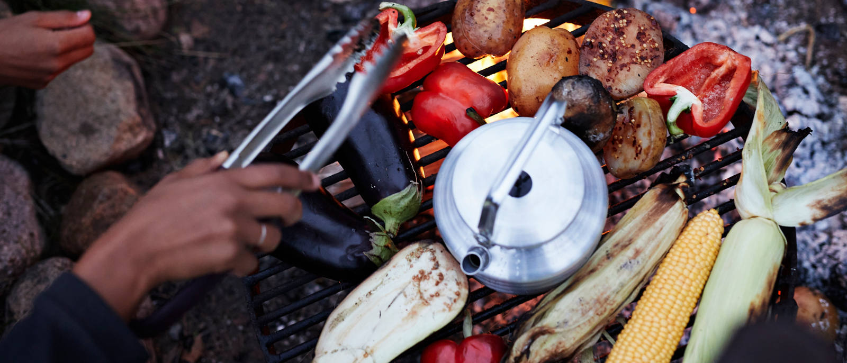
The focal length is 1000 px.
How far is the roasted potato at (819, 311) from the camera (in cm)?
100.8
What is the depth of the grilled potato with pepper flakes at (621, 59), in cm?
93.2
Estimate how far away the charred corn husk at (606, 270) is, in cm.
89.1
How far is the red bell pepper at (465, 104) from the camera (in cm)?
95.4
